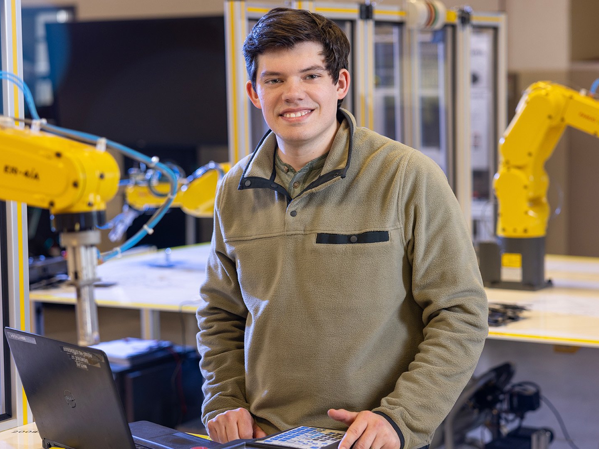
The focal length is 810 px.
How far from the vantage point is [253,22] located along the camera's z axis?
10.1 ft

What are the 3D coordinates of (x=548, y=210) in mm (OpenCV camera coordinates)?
(963, -56, 3118)

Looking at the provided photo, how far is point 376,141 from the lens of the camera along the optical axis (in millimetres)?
1553

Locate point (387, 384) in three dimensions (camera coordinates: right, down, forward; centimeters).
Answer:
(16, 30, 150)

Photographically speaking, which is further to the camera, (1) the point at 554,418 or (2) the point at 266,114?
(1) the point at 554,418

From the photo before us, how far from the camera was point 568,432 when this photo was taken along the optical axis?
397 centimetres

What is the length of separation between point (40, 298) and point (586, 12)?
4618 millimetres

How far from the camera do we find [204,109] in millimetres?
5407

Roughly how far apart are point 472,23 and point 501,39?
0.17 metres

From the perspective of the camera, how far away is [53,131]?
124 centimetres

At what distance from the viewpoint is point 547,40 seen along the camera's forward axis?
6023 millimetres

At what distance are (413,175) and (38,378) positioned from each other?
0.75 metres

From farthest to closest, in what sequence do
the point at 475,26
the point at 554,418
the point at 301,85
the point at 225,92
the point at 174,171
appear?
the point at 225,92
the point at 554,418
the point at 475,26
the point at 174,171
the point at 301,85

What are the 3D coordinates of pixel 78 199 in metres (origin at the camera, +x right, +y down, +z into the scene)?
(-0.28, -0.03, 1.04)

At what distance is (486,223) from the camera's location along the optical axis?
153 inches

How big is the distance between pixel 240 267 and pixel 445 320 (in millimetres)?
410

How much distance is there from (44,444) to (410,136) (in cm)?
231

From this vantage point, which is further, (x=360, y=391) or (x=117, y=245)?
(x=117, y=245)

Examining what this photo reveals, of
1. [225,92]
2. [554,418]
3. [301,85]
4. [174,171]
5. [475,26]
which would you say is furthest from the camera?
[225,92]

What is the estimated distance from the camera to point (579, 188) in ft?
20.1

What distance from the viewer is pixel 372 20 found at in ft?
10.6

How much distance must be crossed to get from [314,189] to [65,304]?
404cm

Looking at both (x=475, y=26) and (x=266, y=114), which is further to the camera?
(x=475, y=26)
